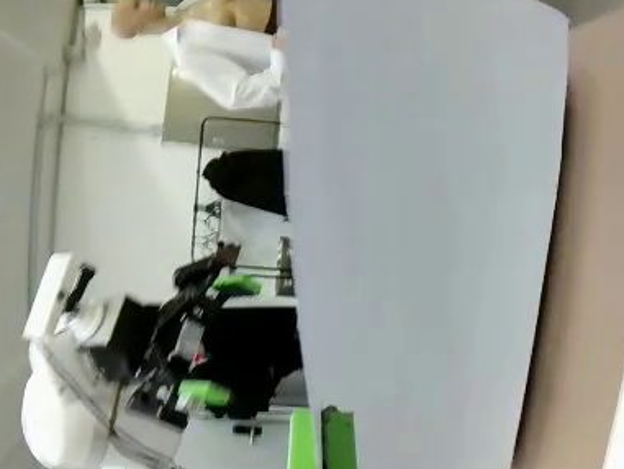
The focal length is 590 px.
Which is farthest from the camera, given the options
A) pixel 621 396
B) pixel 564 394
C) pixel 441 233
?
pixel 564 394

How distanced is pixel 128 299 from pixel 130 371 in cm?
6.3

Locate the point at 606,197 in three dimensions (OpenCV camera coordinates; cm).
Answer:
(23.0, -3.1, 42.4)

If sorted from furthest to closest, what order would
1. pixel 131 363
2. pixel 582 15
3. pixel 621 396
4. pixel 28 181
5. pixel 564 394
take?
pixel 28 181 > pixel 582 15 > pixel 131 363 > pixel 564 394 > pixel 621 396

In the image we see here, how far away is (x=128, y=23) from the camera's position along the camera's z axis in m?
2.04

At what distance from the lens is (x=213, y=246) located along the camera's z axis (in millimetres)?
4317

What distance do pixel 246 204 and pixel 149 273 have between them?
3.214 feet

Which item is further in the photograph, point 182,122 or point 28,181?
point 182,122

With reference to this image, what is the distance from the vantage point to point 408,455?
19.4 cm

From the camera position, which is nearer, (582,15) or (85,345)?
(85,345)

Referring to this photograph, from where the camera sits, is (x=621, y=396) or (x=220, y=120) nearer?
(x=621, y=396)

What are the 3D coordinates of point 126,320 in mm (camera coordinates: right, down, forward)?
(-161, 73, 492)

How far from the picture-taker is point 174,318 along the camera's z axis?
49.2 cm

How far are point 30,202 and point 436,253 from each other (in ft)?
13.76

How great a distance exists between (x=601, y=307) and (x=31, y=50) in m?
3.86

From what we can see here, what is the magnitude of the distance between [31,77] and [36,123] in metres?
0.35

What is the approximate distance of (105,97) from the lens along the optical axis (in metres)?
4.27

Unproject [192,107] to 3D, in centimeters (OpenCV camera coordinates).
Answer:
(-89.9, -96.2, 434.1)

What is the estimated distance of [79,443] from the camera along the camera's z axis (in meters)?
0.54

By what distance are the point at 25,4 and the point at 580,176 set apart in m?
3.65

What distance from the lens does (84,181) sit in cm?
428.2

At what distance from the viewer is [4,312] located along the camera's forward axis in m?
3.54

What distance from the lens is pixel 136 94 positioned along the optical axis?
4298 millimetres
